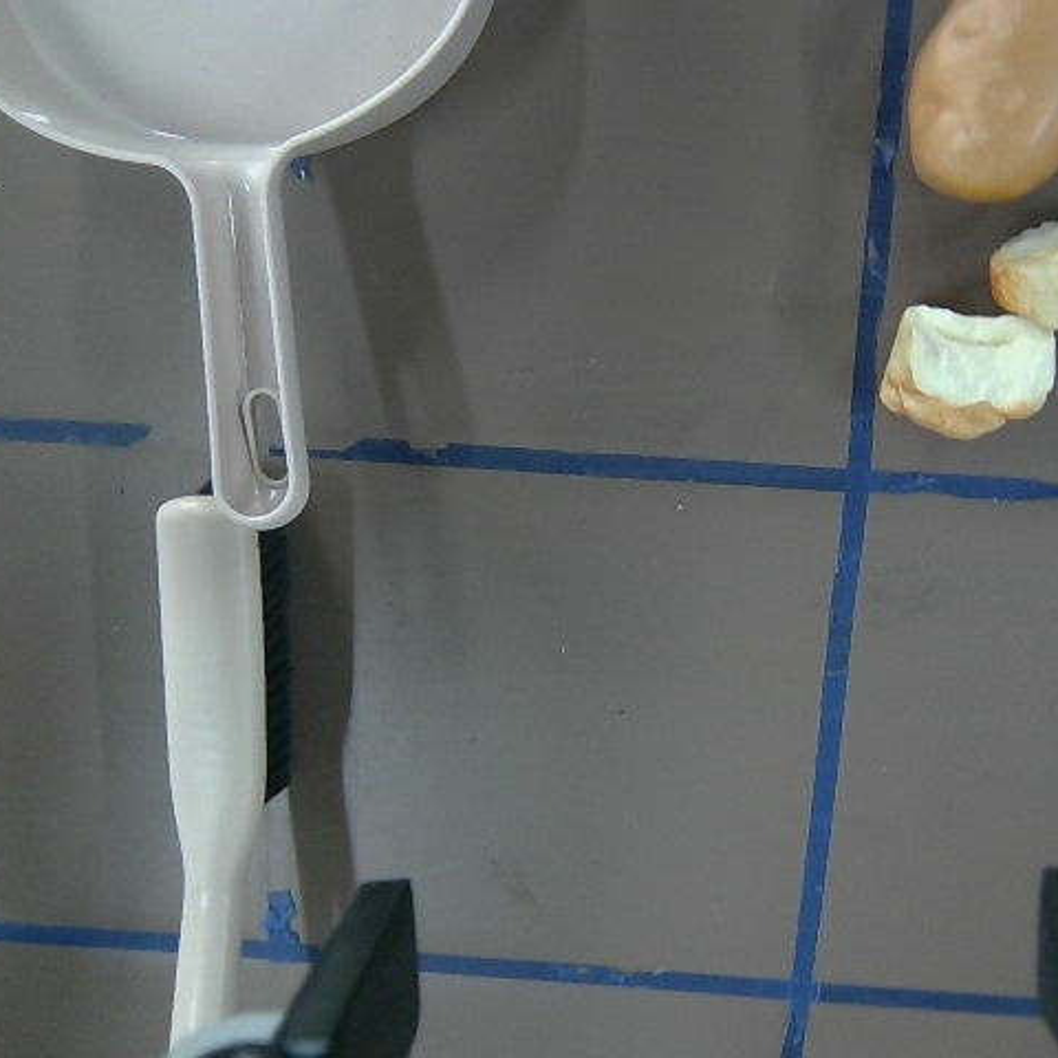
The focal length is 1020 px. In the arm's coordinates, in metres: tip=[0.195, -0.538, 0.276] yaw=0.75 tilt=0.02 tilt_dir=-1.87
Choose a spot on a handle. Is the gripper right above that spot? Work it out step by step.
Handle: at (234, 197)
Going straight down, the gripper lands at: (688, 590)
Gap right in the image ~ -0.151 m
Gap up in the image ~ 0.152 m
Image right, in the arm's axes = (cos(yaw), sin(yaw)) = (cos(0.75), sin(0.75)) = (0.732, 0.682)
Image up, in the arm's axes = (-sin(yaw), cos(yaw)) = (-0.682, 0.732)
Move = gap right * image right + gap up * image up = -0.151 * (0.732, 0.682) + 0.152 * (-0.682, 0.732) = (-0.214, 0.008) m
Target = tip + move = (0.195, -0.538) + (-0.214, 0.008) = (-0.019, -0.530) m
Distance to move = sqrt((-0.214)**2 + 0.008**2) = 0.214 m
Lined up (within 0.02 m)? 0.214 >= 0.02, so no
